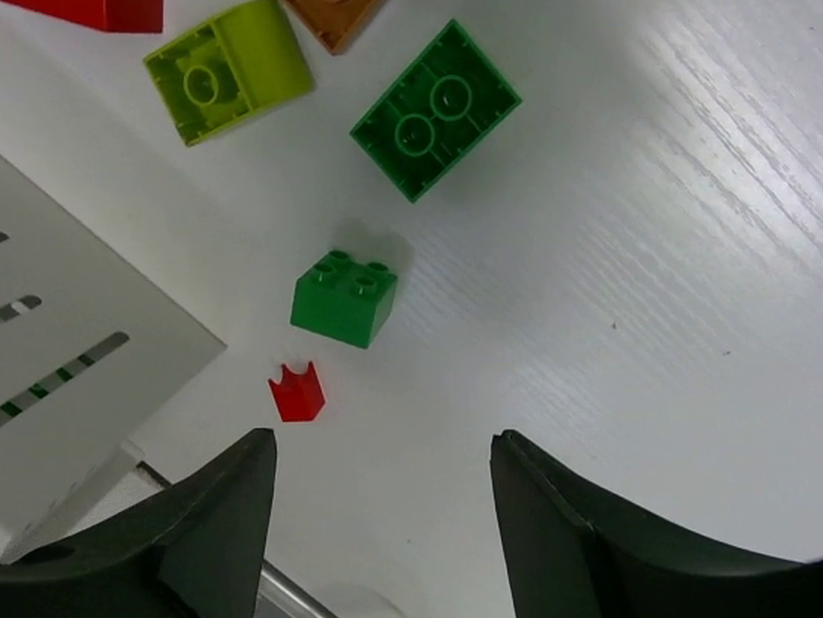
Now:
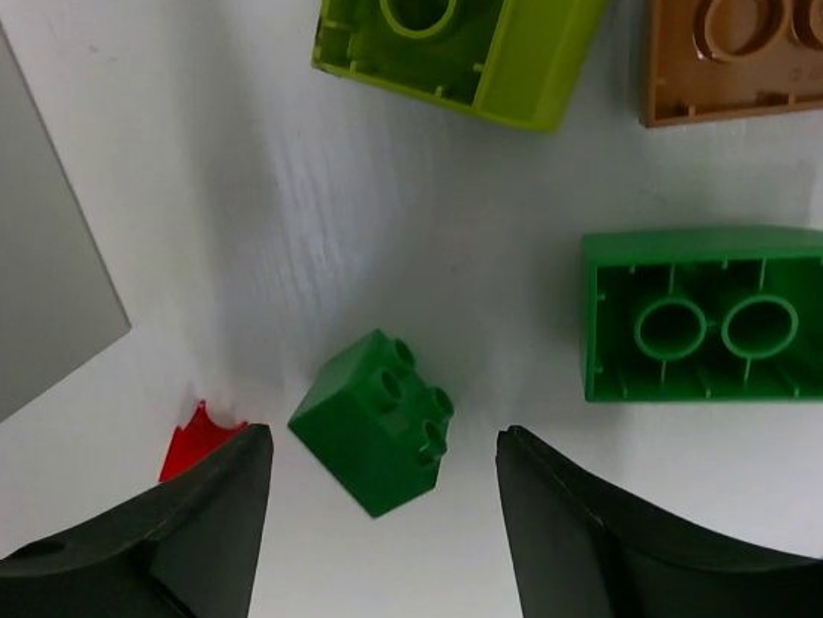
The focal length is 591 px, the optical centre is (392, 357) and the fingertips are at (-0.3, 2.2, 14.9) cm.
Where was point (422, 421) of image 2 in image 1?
[354, 279]
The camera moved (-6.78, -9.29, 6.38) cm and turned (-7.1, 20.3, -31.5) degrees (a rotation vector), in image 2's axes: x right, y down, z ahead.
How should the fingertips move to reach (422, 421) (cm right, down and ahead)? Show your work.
In image 1: (354, 279)
Lens distortion: small
Corrected for the turn = (354, 279) rotated by (7.1, -20.3, 31.5) degrees = (211, 127)
Disparity in y = 127 - 421 = -294 px
Pixels from centre = 127 - 357 = -230 px
Depth = (focal length * move down - pixels from centre * move ahead) / disparity = (591 * (-9.29) - (-230) * 6.38) / (-294) = (-5490.39 - (-1467.4)) / (-294) = -4022.99 / (-294) = 13.7 cm
Right of the camera = (x - centre x) * depth / focal length = (422 - 392) * 13.7 / 591 = 0.7 cm
Down from the camera = (y - centre y) * depth / focal length = (421 - 357) * 13.7 / 591 = 1.5 cm
Offset = (right, down, depth) - fingertips = (0.7, 1.5, 13.7) - (-0.3, 2.2, 14.9) = (1.0, -0.7, -1.2) cm
If I closed now, would that point be between the fingertips? maybe
